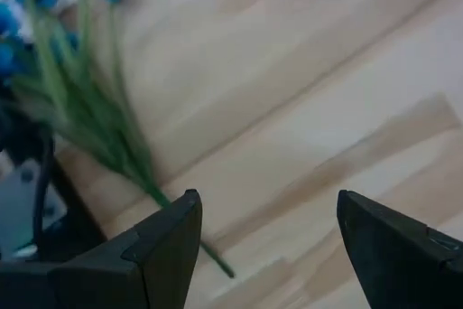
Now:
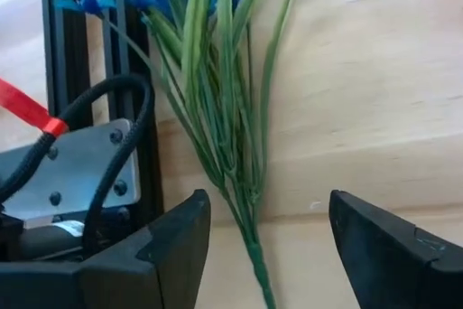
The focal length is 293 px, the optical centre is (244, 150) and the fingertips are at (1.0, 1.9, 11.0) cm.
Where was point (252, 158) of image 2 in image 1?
[136, 146]
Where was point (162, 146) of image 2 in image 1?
[69, 170]
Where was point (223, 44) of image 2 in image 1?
[79, 79]
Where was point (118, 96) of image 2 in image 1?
[13, 146]
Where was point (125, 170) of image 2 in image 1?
[48, 196]
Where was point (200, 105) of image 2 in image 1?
[84, 126]
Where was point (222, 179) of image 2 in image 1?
[121, 167]
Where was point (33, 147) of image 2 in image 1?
out of view
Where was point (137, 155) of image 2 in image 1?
[53, 182]
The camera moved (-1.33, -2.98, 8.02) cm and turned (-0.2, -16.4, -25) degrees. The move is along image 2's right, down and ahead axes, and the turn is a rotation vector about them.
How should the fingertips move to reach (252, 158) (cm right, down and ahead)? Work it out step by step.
Match in image 1: (136, 146)
Lens distortion: small
Without the rotation = (136, 146) rotated by (0.2, 16.4, 25) degrees = (233, 120)
Shift in y = 120 − 158 = -38 px
Pixels from centre = 120 − 150 = -30 px
Depth = (focal length × move down − pixels from centre × move ahead) ÷ shift = (293 × (-2.98) − (-30) × 8.02) ÷ (-38) = (-873.14 − (-240.6)) ÷ (-38) = -632.54 ÷ (-38) = 16.6 cm
Right of the camera = (x − centre x) × depth ÷ focal length = (252 − 244) × 16.6 ÷ 293 = 0.5 cm
Down from the camera = (y − centre y) × depth ÷ focal length = (158 − 150) × 16.6 ÷ 293 = 0.5 cm
Offset = (right, down, depth) − fingertips = (0.5, 0.5, 16.6) − (1.0, 1.9, 11.0) = (-0.5, -1.4, 5.6) cm
Is that point where the fingertips would close? no
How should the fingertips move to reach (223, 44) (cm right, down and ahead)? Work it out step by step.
Match in image 1: (79, 79)
Lens distortion: small
Without the rotation = (79, 79) rotated by (0.2, 16.4, 25) degrees = (214, 44)
Shift in x = 214 − 223 = -9 px, too small to triangulate
Depth ≈ 15.0 cm
Right of the camera = (x − centre x) × depth ÷ focal length = (223 − 244) × 15.0 ÷ 293 = -1.1 cm
Down from the camera = (y − centre y) × depth ÷ focal length = (44 − 150) × 15.0 ÷ 293 = -5.4 cm
Offset = (right, down, depth) − fingertips = (-1.1, -5.4, 15.0) − (1.0, 1.9, 11.0) = (-2.1, -7.3, 4.0) cm
Is that point where the fingertips would close? no
